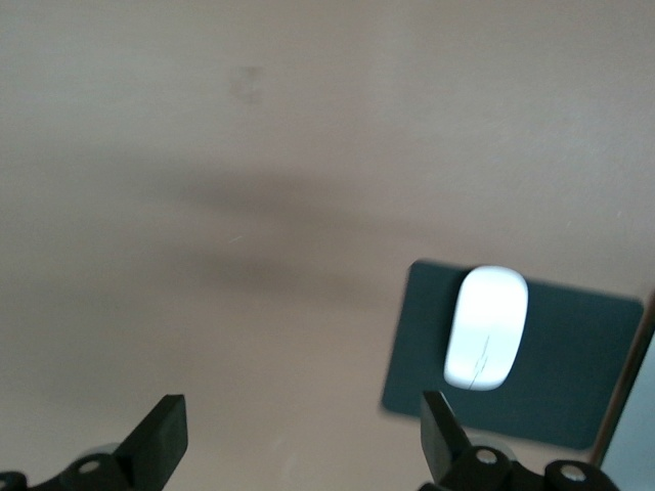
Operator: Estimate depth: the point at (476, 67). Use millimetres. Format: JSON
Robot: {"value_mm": 315}
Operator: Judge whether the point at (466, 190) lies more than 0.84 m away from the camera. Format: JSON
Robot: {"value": false}
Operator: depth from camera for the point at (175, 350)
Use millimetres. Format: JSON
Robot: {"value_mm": 404}
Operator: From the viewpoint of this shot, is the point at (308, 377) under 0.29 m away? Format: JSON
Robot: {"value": false}
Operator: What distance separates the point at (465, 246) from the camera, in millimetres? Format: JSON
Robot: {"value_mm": 349}
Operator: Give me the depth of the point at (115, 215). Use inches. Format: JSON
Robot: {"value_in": 14.9}
